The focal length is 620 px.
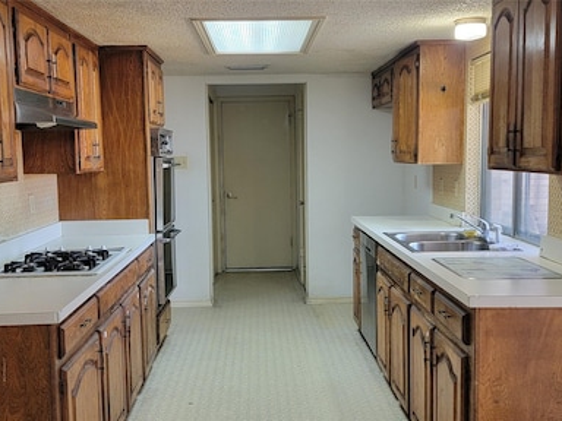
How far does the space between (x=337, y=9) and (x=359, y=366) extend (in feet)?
7.31

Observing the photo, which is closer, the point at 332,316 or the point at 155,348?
the point at 155,348

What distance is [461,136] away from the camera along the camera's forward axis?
13.4 ft

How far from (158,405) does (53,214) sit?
1.46 metres

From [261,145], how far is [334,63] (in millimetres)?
2272

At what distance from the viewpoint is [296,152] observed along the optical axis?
21.8ft

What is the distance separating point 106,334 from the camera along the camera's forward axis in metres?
2.70

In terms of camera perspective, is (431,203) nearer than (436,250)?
No

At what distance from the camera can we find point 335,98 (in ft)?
17.9

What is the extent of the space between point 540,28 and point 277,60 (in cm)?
265

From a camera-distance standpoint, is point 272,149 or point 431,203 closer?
point 431,203

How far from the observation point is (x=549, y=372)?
2.19 meters

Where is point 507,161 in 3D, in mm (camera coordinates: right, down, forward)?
(895, -194, 2468)

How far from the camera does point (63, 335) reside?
7.01ft

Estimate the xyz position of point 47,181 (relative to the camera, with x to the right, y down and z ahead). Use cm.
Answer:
(-148, -18, 390)

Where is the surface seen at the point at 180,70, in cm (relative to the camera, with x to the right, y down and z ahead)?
(-82, -115, 507)

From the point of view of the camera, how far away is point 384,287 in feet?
11.7

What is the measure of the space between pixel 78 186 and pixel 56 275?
61.6 inches

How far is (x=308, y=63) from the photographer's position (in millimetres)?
4801

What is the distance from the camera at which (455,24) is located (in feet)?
11.1

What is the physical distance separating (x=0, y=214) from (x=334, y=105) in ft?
10.4

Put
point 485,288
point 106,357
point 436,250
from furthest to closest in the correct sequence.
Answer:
point 436,250
point 106,357
point 485,288

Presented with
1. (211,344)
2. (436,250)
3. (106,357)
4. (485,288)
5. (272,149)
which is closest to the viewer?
(485,288)
